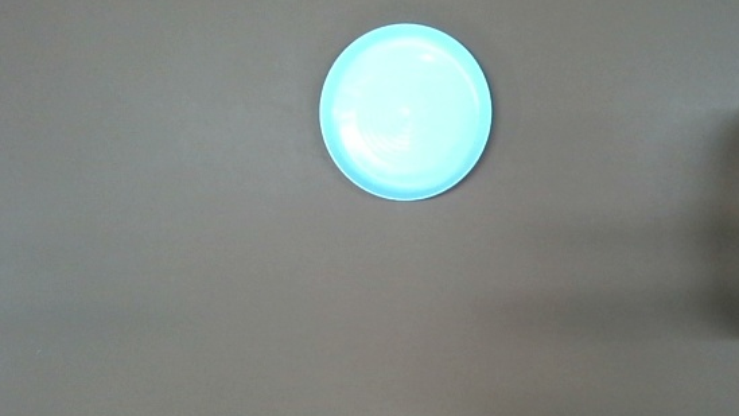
| the light blue plate width | 19 centimeters |
| distance from camera to the light blue plate | 57 centimeters |
